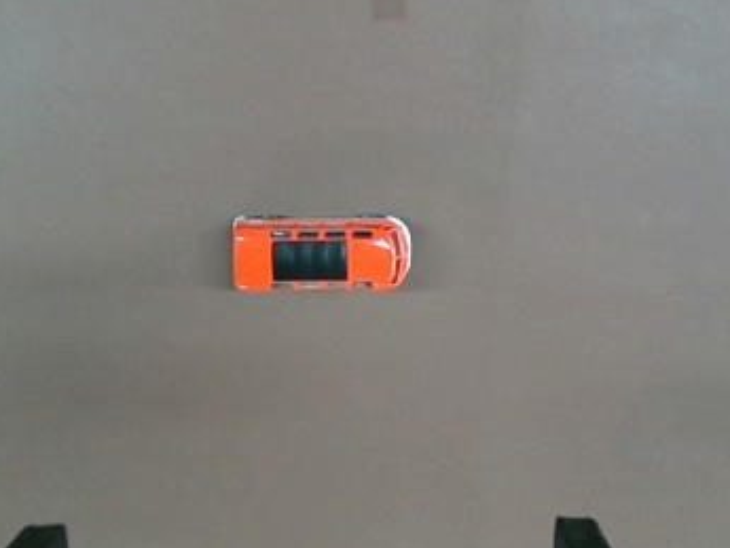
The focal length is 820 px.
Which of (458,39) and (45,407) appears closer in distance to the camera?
(458,39)

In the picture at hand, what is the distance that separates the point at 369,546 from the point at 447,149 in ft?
1.022

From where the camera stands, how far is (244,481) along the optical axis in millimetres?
638

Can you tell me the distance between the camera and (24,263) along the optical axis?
608 millimetres

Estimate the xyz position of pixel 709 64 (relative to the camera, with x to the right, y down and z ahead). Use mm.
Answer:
(246, -149, 574)

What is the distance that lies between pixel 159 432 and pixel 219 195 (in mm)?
188

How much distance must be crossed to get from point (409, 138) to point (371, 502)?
27.9 centimetres

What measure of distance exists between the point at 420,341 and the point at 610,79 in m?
0.235

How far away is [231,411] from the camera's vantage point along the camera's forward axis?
62.8 cm

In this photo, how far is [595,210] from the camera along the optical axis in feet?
1.951

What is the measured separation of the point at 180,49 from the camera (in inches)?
22.73

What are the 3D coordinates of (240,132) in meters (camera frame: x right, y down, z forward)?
(-0.090, -0.103, 0.588)

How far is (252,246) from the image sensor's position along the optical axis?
552 millimetres

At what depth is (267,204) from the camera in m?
0.598

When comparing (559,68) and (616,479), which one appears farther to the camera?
(616,479)

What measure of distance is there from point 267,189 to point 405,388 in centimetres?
18.0

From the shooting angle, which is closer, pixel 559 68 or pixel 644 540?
pixel 559 68

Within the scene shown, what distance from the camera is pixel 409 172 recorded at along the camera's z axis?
592 mm

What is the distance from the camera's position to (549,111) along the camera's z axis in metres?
0.582

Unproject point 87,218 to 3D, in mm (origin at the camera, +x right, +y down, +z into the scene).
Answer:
(-204, -41, 601)

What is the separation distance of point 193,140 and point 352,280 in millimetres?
157
